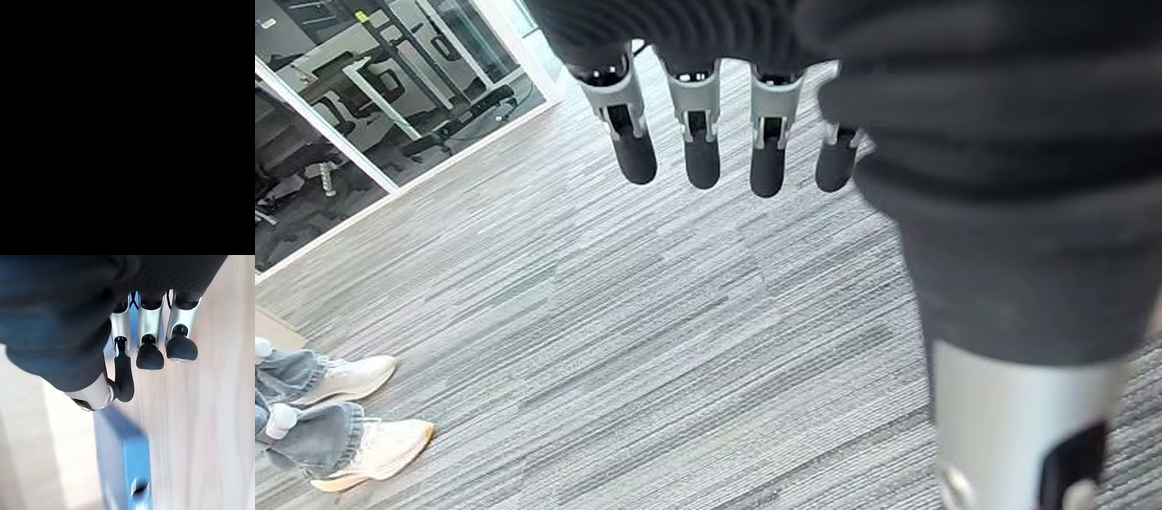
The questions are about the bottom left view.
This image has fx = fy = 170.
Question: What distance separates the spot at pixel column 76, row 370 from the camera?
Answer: 66 millimeters

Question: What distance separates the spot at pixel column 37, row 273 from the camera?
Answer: 39 millimeters

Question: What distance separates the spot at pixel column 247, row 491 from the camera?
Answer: 153 millimeters

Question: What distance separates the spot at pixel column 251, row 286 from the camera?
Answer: 124 millimeters

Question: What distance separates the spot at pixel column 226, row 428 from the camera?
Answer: 157 millimeters

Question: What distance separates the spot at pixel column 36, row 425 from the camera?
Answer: 431 millimeters

